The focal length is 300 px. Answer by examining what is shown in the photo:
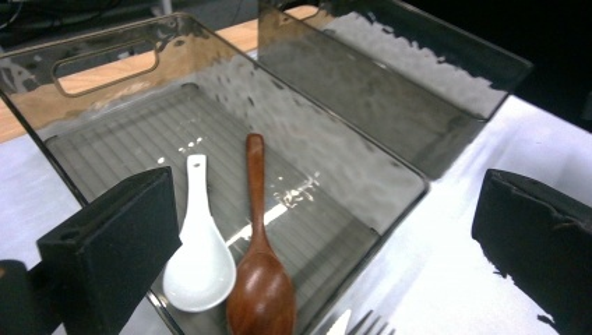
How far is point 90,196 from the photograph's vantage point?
22.7cm

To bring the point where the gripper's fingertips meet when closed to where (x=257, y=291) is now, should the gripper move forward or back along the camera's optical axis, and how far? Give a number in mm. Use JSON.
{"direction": "forward", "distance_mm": 68}

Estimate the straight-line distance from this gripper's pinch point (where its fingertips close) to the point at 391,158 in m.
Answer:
0.100

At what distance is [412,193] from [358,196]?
0.053 metres

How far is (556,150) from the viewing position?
35.0cm

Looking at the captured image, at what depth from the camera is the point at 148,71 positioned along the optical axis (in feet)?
0.939

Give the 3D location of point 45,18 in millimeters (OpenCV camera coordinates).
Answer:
(-1214, -724, 1459)

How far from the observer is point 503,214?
0.245 feet

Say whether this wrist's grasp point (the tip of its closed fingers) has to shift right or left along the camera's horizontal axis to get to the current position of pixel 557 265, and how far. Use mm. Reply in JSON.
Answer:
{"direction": "right", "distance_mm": 45}

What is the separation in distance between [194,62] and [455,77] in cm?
30.5

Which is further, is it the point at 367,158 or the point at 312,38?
the point at 312,38

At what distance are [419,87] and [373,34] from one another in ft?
0.656

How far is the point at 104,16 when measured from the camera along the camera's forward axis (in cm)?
155.9

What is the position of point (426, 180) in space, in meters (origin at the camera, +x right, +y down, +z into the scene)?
(0.080, 0.008, 0.185)

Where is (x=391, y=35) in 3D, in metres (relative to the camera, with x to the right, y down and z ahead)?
(0.126, -0.175, 0.397)

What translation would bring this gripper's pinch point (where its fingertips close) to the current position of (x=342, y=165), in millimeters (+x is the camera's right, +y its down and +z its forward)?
(26, -10, 121)

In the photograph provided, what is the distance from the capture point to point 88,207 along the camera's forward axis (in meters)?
0.065

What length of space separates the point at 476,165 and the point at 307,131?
0.195 meters

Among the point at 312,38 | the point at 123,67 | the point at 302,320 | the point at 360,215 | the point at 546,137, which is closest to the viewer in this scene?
the point at 302,320

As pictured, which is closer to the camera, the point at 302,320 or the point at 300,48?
the point at 302,320

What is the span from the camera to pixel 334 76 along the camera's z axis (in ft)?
1.004

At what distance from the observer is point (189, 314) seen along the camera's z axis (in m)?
0.183

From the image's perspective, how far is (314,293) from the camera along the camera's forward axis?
0.206 m

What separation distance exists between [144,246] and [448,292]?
0.730ft

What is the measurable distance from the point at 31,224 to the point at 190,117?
0.147 meters

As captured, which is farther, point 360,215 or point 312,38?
point 312,38

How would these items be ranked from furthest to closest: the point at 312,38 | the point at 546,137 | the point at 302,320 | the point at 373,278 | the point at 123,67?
the point at 546,137 > the point at 123,67 > the point at 312,38 > the point at 373,278 > the point at 302,320
